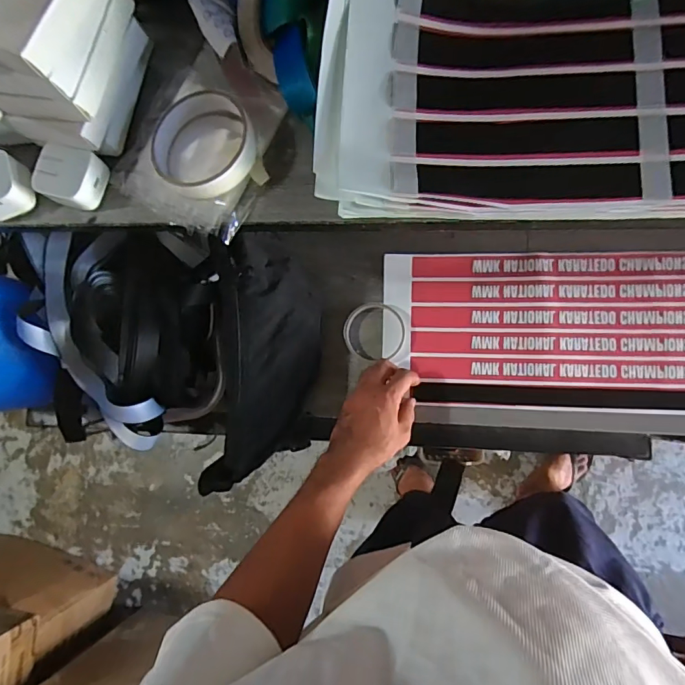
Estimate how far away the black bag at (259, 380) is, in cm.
57.8
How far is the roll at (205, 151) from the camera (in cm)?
35.5
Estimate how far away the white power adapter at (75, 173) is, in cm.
36.9
